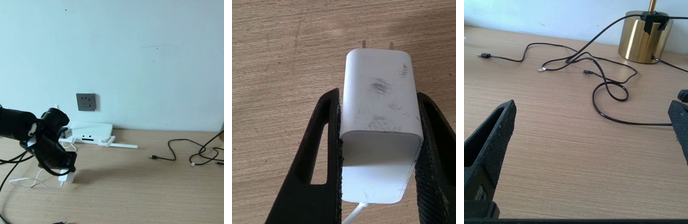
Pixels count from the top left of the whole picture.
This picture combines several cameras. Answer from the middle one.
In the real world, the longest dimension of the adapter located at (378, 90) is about 7.2 centimetres.
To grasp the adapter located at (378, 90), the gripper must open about 3.0 centimetres.
